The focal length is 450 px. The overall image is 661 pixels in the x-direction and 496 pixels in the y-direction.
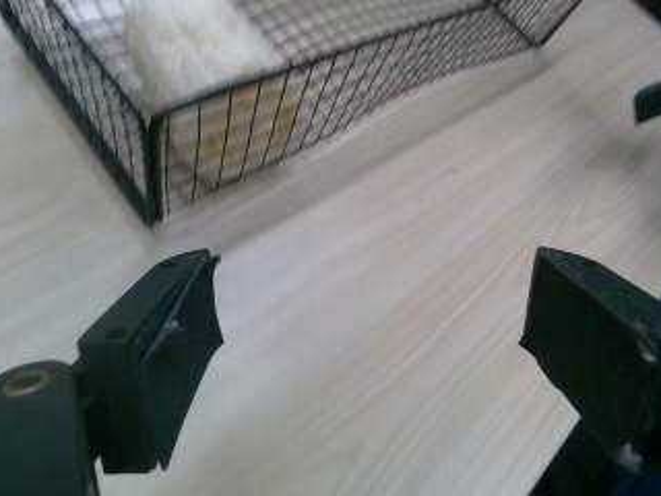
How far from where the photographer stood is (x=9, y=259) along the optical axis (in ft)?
0.616

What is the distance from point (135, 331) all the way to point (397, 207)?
0.214 m

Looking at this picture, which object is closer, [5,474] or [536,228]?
[5,474]

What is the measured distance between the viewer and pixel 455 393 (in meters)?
0.223

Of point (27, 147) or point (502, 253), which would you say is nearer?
point (27, 147)

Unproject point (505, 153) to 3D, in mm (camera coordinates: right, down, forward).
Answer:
(124, -67, 318)

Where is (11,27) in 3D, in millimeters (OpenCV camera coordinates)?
(-168, -116, 231)

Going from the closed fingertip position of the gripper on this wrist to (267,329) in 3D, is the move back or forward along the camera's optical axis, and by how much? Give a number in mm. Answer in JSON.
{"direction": "forward", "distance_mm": 96}

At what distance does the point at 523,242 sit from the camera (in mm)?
284

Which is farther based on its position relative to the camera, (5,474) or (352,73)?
(352,73)

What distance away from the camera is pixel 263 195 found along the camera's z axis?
9.48 inches

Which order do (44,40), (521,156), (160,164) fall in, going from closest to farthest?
(160,164) → (44,40) → (521,156)

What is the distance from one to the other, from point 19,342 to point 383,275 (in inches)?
6.58

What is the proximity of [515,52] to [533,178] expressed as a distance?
137 mm

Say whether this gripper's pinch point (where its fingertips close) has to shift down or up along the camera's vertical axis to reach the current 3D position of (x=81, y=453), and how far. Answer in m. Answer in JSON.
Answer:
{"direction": "down", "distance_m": 0.017}

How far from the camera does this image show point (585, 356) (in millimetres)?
79

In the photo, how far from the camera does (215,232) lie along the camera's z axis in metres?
0.223

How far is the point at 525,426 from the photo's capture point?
0.227 m

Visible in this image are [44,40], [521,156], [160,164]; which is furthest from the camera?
[521,156]

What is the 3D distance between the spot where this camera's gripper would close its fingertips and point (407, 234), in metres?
0.151

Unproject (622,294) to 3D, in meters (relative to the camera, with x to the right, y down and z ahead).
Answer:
(0.051, 0.008, 0.077)

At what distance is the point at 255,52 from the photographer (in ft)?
0.633

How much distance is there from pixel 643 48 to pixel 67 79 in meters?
0.528

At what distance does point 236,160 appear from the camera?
222mm

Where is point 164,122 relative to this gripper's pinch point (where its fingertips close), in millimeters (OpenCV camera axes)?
(-66, -49, 37)

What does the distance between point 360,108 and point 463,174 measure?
81mm

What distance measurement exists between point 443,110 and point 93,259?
0.800ft
